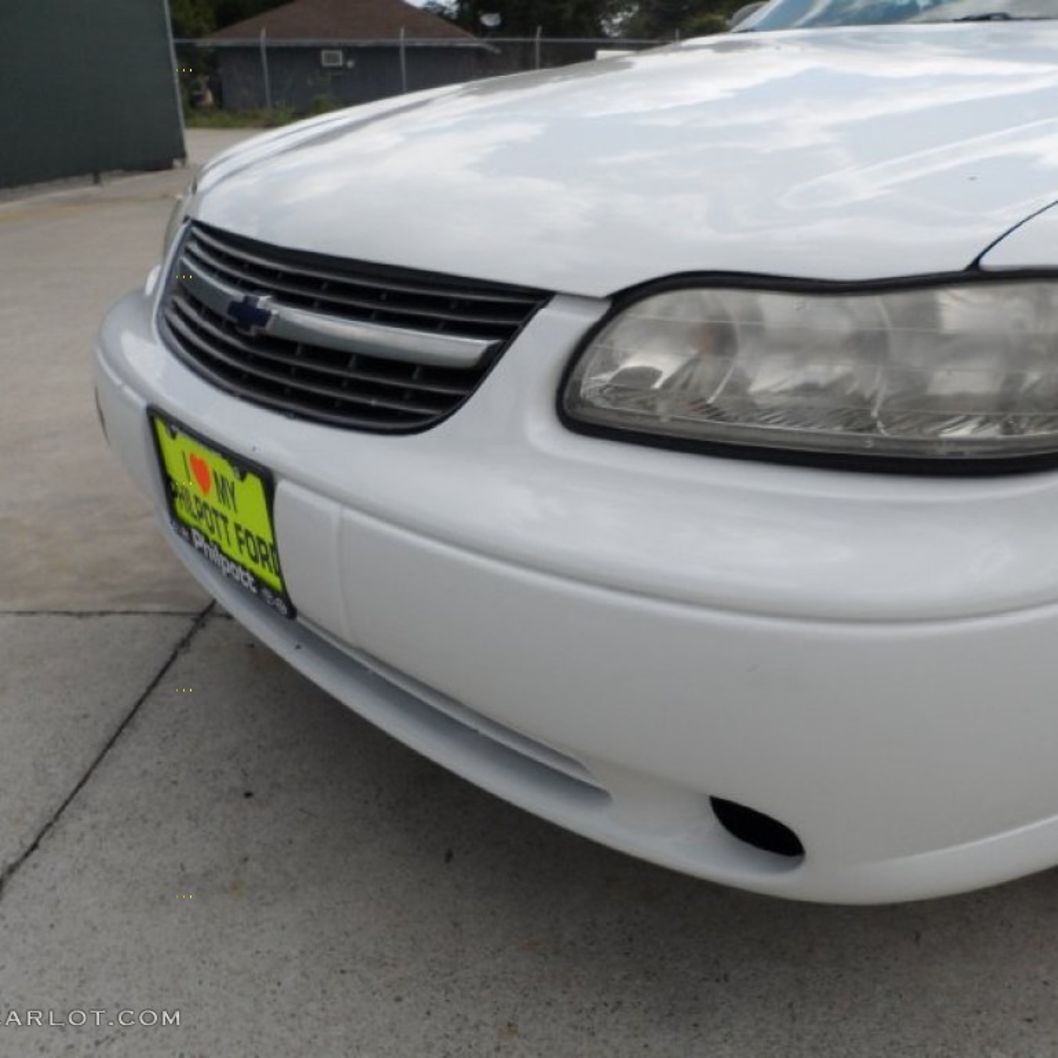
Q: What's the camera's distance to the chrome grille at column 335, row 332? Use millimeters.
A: 1746 millimeters
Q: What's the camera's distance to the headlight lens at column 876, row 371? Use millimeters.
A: 1519 millimeters
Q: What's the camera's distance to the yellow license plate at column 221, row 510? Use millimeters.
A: 1865 millimeters
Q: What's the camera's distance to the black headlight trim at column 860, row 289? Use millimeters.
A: 1511 millimeters
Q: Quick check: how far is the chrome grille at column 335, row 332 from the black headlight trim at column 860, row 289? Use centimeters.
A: 52.1 centimeters
